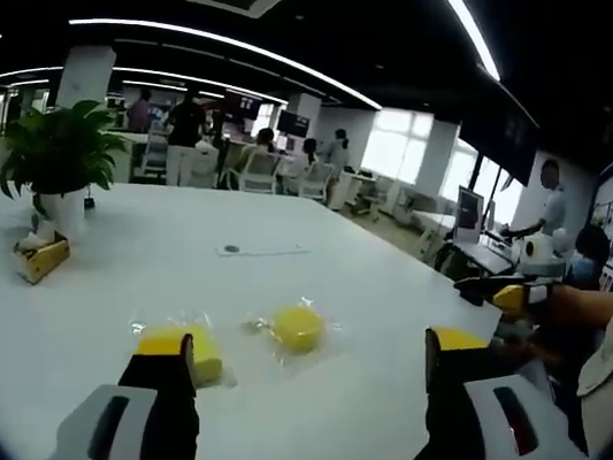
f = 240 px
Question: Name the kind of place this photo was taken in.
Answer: It was taken in an indoor office-like space.

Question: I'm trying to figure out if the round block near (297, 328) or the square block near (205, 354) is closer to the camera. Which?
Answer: The square block.

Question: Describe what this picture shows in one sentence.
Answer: Two yellow objects in clear plastic wrapping lie on a white table near a potted plant, with gripper jaws in the foreground and people in an office behind.

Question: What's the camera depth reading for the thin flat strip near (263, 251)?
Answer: 0.666 meters.

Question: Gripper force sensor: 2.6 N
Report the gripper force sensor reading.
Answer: The gripper force sensor reads 2.6 N.

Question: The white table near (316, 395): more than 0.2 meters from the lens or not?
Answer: Yes.

